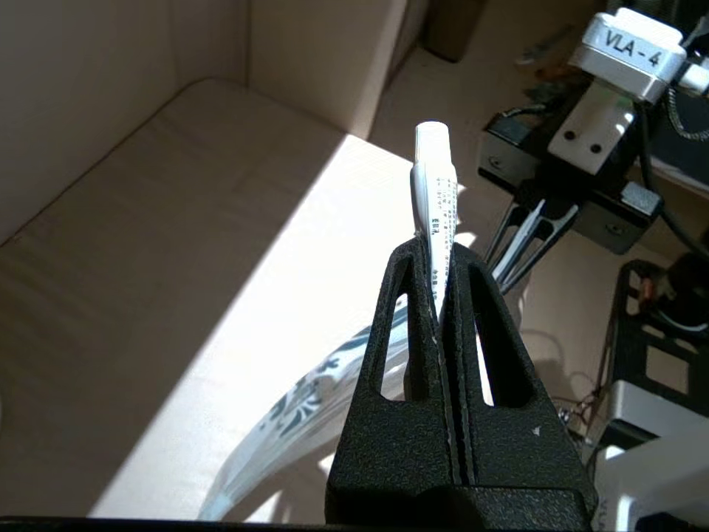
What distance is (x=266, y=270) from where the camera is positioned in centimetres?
36.4

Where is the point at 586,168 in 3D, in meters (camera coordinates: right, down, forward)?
(0.129, -0.054, 0.258)

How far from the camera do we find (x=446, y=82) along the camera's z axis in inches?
72.42

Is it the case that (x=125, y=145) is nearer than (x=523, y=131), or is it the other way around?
(x=523, y=131)

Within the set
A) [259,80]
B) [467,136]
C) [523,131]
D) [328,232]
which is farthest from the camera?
[467,136]

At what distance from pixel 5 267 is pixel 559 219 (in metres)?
0.349

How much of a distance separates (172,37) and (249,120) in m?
0.087

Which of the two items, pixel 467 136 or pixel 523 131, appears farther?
pixel 467 136

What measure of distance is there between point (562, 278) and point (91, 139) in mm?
1342

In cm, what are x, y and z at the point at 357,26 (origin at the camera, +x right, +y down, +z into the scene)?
(0.3, -18.7, 38.0)

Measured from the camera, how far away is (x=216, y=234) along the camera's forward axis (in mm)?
374

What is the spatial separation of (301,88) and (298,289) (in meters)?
0.200

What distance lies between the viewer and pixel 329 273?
37.3 centimetres

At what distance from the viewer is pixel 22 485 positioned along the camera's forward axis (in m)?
0.263

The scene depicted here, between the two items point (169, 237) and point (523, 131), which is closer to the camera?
point (523, 131)

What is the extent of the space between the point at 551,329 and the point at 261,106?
43.82 inches

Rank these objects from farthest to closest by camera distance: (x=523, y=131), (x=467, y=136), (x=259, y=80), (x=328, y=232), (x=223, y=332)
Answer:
(x=467, y=136), (x=259, y=80), (x=328, y=232), (x=223, y=332), (x=523, y=131)

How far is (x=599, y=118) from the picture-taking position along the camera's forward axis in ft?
0.811

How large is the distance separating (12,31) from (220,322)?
0.656 feet

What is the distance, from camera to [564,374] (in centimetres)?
124.0

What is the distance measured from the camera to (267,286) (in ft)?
1.168

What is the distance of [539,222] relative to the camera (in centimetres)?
27.2

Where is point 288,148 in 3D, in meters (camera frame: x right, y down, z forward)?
(-0.058, -0.105, 0.438)
